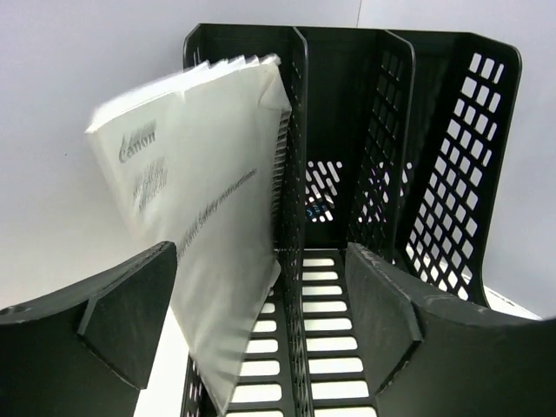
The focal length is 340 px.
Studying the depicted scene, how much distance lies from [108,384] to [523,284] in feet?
1.59

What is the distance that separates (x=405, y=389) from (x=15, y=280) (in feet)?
1.26

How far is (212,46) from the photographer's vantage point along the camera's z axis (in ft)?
0.99

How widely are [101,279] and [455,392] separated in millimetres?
93

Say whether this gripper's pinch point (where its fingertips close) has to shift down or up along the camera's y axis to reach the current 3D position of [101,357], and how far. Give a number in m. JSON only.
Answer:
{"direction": "down", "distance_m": 0.021}

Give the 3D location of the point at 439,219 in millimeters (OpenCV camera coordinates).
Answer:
(178, 8, 359)

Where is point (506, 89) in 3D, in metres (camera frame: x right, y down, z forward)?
(0.183, -0.095, 0.263)

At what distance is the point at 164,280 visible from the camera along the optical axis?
0.14m

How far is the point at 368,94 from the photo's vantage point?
0.33 m

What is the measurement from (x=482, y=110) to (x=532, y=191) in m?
0.16

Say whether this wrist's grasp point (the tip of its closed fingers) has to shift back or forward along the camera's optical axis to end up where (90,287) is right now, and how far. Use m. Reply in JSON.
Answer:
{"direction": "back", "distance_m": 0.056}

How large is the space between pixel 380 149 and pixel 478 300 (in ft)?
0.52

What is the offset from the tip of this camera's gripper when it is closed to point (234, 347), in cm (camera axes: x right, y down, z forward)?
(-2.7, 10.2, 14.8)

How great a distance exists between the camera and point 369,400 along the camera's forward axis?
298 mm

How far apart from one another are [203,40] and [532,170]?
0.37 metres

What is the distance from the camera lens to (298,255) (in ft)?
0.93

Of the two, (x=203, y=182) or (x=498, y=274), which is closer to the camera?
(x=203, y=182)

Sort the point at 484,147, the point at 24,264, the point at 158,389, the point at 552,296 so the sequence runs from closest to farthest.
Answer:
the point at 484,147, the point at 158,389, the point at 24,264, the point at 552,296

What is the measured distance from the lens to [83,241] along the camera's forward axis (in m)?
0.36

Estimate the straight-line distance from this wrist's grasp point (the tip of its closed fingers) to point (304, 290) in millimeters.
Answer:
269

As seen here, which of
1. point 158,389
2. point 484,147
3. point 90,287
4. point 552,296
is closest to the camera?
point 90,287

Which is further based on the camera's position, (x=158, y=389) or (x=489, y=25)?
(x=489, y=25)

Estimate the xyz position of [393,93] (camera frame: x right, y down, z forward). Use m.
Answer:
(0.100, -0.097, 0.277)

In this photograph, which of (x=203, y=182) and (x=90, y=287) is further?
(x=203, y=182)

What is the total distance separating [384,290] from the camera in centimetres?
9.6

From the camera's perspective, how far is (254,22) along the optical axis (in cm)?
36.1

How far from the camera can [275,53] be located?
30.5 centimetres
